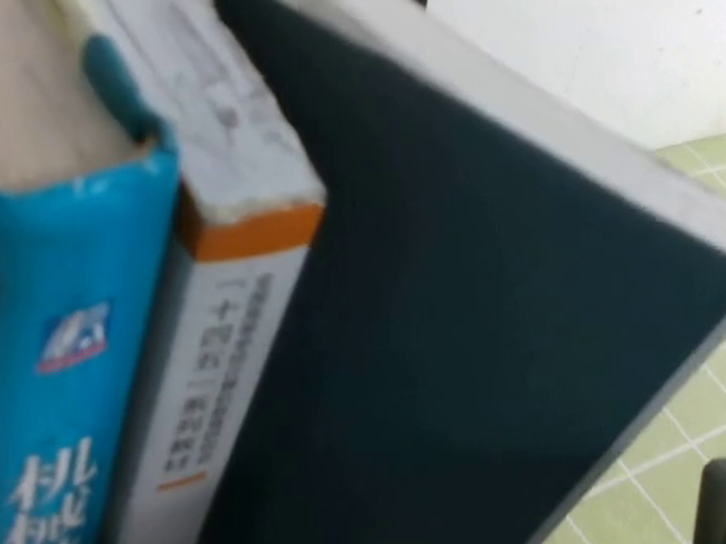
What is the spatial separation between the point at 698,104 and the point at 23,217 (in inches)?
25.56

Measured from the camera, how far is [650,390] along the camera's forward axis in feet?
0.292

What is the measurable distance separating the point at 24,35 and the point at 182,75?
0.040ft

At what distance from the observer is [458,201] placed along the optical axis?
3.48 inches

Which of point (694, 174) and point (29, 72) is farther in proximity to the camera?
point (694, 174)

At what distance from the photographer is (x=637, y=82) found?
0.582 meters

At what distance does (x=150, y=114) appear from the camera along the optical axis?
0.074 metres

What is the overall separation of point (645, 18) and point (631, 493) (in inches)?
10.11

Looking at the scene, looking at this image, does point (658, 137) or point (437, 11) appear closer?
point (437, 11)

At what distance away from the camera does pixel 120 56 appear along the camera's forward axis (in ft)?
0.256

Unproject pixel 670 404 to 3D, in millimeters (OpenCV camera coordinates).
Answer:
(167, 72, 522)

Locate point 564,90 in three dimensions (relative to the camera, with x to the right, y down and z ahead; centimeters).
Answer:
(11.2, -10.2, 54.0)

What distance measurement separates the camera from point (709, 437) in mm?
513

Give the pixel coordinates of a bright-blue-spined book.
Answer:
(58,418)

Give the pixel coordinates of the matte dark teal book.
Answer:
(449, 353)

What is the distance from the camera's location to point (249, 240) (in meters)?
0.078

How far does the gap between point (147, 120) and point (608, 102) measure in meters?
0.541

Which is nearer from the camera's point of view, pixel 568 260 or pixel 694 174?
pixel 568 260

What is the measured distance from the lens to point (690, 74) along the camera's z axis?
615 mm
